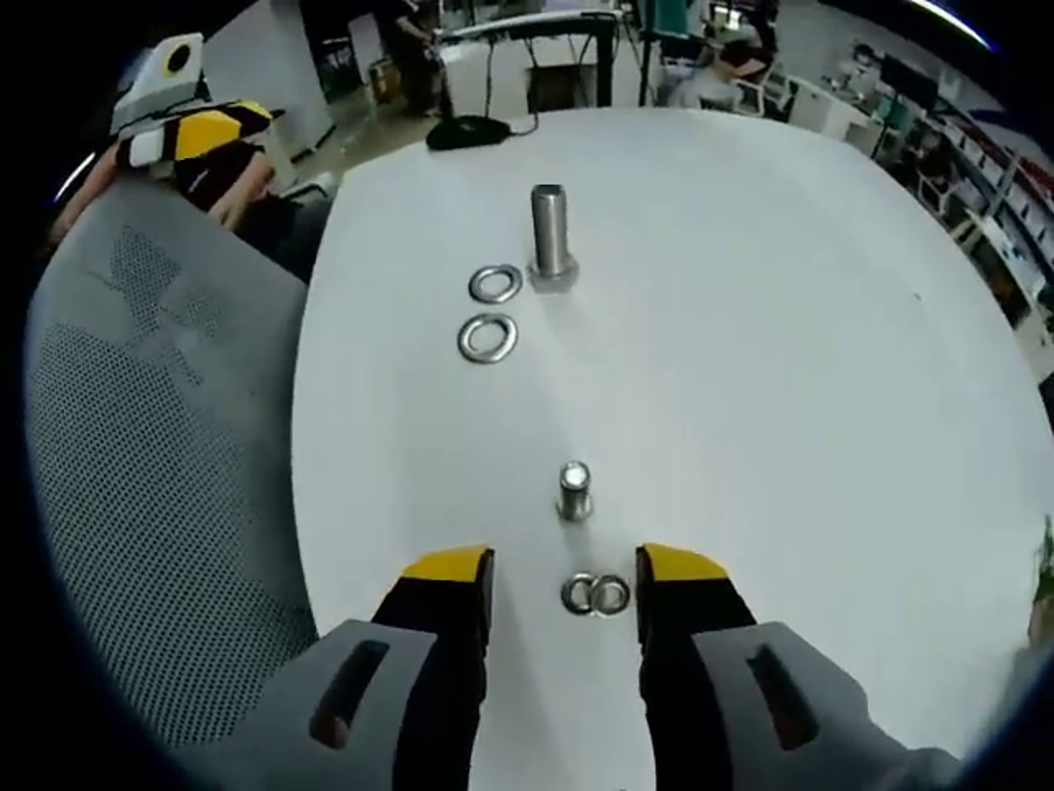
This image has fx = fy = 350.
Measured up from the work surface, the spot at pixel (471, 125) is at 1.1 inches.
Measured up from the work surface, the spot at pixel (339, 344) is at 0.0 inches.
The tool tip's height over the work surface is 0.9 inches.
